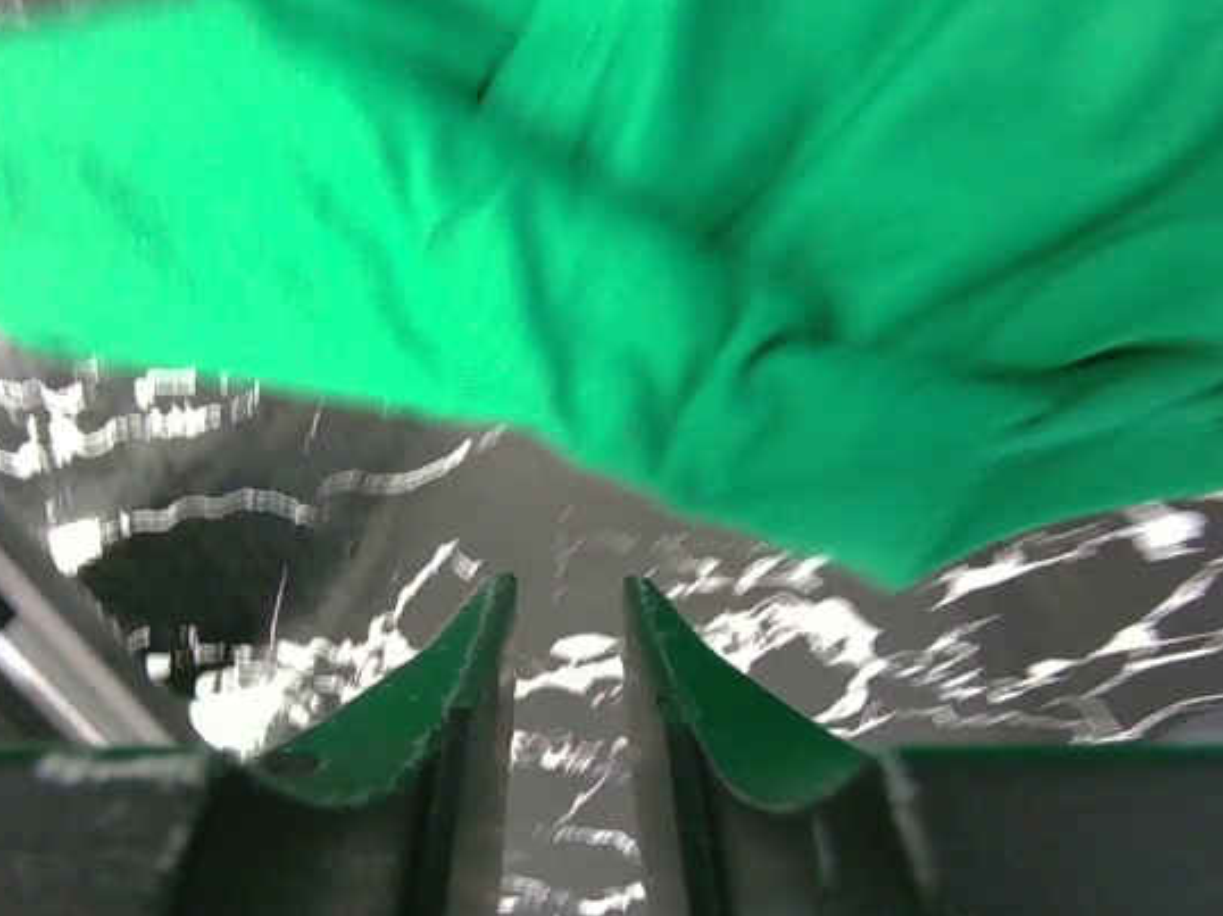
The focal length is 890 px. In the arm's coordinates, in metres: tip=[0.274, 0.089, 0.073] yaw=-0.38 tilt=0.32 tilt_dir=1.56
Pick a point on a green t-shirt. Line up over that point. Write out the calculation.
Green t-shirt: at (751, 196)
Where the gripper would land: (605, 403)
Gap right in the image ~ 0.027 m
Gap up in the image ~ 0.053 m
Image right, in the arm's axes = (cos(yaw), sin(yaw)) = (cos(-0.38), sin(-0.38)) = (0.929, -0.371)
Image up, in the arm's axes = (-sin(yaw), cos(yaw)) = (0.371, 0.929)
Move = gap right * image right + gap up * image up = 0.027 * (0.929, -0.371) + 0.053 * (0.371, 0.929) = (0.045, 0.039) m
New position = tip + move = (0.274, 0.089) + (0.045, 0.039) = (0.319, 0.128) m
Distance to move = sqrt(0.045**2 + 0.039**2) = 0.060 m
Lined up to begin with (within 0.02 m)? 0.060 >= 0.02, so no
